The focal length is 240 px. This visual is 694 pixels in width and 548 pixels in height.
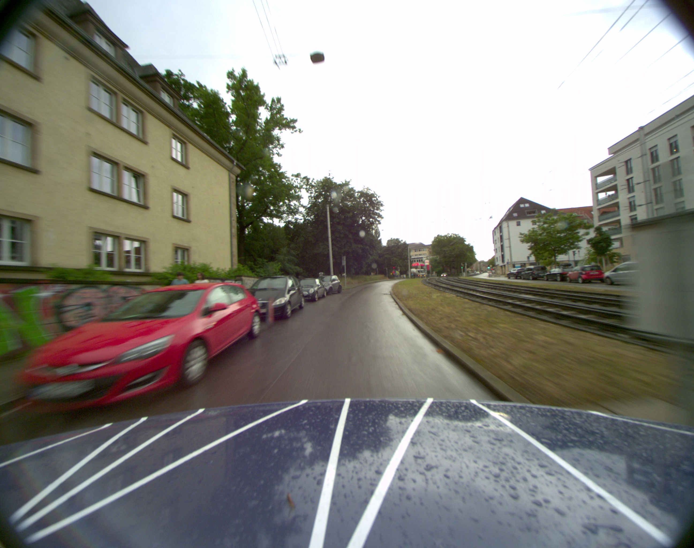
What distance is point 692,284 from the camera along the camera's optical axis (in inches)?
68.8

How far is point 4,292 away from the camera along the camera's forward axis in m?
4.54

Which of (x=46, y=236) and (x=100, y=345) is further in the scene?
(x=46, y=236)

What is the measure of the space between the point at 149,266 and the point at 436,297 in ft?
53.2

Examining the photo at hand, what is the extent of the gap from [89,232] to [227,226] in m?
10.4

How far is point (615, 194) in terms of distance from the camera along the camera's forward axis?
1677 inches

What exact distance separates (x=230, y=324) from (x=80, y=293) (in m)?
4.24

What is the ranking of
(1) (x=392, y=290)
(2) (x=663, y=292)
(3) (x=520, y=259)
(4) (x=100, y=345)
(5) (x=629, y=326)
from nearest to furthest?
(2) (x=663, y=292) → (5) (x=629, y=326) → (4) (x=100, y=345) → (1) (x=392, y=290) → (3) (x=520, y=259)

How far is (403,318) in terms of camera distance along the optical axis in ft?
28.9

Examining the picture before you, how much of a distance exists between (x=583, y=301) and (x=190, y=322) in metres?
15.4

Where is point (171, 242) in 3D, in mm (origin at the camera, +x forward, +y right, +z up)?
(15547, -11280, 2214)

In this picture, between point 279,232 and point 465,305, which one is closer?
point 465,305

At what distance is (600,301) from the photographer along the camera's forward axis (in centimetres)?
1110

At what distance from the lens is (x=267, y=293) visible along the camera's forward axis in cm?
884

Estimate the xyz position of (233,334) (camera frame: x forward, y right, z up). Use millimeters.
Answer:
(4940, -2328, -1165)

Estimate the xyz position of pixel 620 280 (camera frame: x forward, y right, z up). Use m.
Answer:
(2.14, 2.38, -0.03)

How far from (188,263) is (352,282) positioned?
70.8 ft

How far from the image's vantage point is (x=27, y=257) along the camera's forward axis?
9410 millimetres

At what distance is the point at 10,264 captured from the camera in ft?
29.6

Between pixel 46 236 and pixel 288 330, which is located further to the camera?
pixel 46 236

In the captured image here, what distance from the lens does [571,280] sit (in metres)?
22.6

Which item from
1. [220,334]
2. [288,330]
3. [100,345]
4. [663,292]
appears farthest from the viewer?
[288,330]

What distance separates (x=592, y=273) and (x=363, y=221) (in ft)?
91.1
